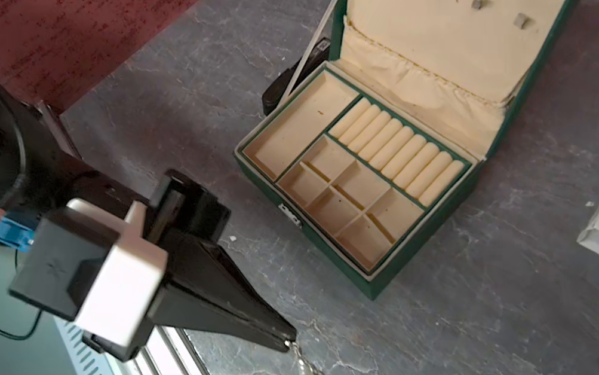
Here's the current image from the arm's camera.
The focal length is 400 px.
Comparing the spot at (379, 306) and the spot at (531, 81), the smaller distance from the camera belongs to the spot at (531, 81).
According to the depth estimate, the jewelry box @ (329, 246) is 0.42 m from the camera.
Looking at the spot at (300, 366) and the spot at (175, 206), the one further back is the spot at (300, 366).
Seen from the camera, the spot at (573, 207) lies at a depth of 0.46 m.
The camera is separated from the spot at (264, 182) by 0.47 m.
